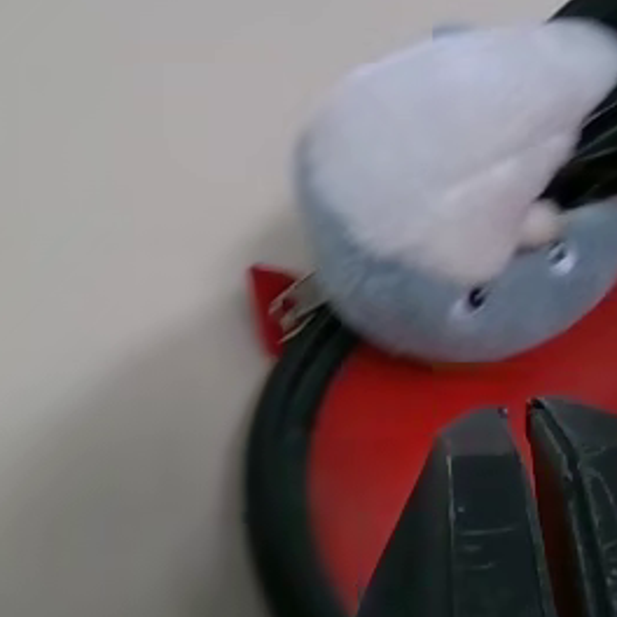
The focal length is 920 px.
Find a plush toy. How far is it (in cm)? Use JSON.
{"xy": [428, 155], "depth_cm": 17.2}
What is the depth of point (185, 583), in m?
0.18
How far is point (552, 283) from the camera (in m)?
0.19
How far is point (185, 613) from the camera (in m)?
0.18
